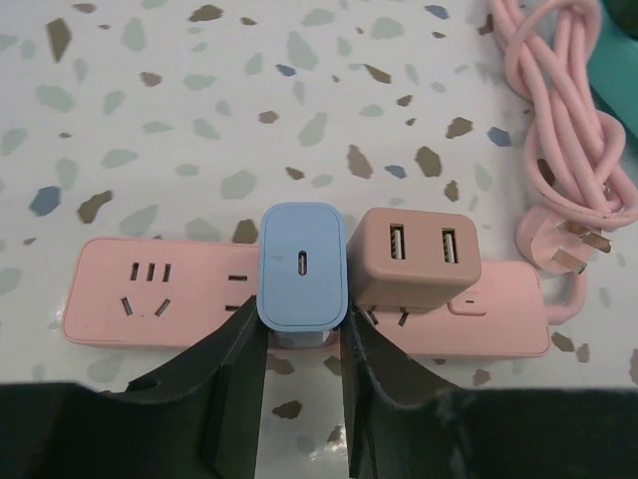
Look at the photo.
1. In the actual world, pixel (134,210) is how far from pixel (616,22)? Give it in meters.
About 0.273m apart.
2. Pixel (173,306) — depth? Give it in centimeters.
Depth: 15.4cm.
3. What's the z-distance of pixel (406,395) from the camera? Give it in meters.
Around 0.065m.
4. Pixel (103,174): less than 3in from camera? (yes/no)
no
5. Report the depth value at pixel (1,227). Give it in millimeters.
Roughly 179mm from the viewpoint.
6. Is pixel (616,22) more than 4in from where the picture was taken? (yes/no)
yes
